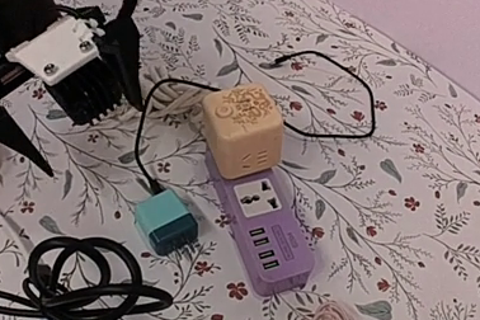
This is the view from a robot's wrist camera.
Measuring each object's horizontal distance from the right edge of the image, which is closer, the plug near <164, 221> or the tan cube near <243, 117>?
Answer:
The tan cube.
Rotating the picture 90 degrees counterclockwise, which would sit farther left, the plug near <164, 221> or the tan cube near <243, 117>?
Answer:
The tan cube.
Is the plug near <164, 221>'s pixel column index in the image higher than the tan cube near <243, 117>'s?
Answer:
No.
